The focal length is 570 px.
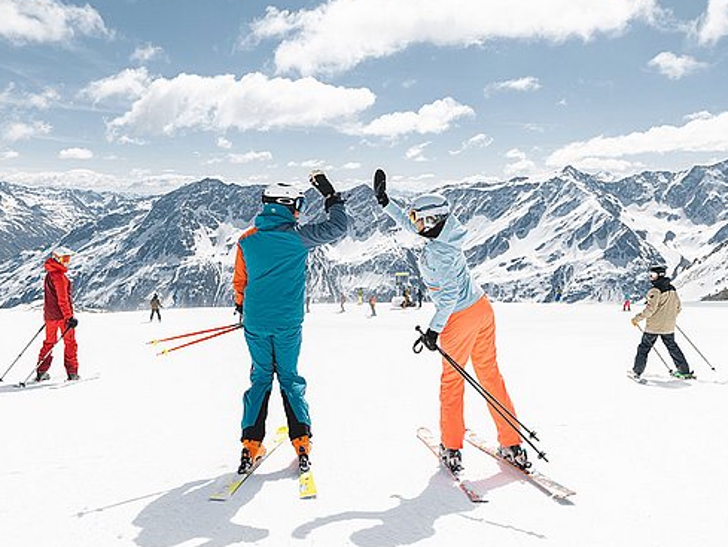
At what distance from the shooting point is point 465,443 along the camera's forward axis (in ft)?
22.4

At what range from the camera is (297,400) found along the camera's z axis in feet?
19.4

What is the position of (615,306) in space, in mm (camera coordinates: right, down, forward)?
(14477, 1888, 33889)

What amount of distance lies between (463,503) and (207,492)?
234 centimetres

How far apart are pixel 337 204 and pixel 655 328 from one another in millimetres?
7646

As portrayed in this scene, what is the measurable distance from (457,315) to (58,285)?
8.41 metres

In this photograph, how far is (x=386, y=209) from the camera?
6612 mm

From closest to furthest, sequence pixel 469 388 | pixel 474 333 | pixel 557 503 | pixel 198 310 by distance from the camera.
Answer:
pixel 557 503 < pixel 474 333 < pixel 469 388 < pixel 198 310

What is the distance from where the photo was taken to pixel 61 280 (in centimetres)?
1093

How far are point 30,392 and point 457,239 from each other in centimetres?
793

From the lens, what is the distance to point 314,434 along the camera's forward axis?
7.05 m

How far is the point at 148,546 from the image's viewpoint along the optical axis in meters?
4.20

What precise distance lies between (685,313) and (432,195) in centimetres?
2405

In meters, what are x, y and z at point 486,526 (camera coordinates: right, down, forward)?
(0.96, 2.01, 4.61)

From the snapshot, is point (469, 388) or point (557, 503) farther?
point (469, 388)

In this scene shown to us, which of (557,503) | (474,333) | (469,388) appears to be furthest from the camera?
(469,388)

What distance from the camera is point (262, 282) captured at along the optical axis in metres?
5.83

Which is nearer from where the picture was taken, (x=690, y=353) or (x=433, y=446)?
(x=433, y=446)

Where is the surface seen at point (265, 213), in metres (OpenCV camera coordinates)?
(-1.02, -0.62, 5.84)

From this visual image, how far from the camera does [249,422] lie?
5.88m

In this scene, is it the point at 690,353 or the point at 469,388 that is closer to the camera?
the point at 469,388

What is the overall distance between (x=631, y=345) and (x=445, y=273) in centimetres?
1157

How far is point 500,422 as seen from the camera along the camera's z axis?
6099 millimetres
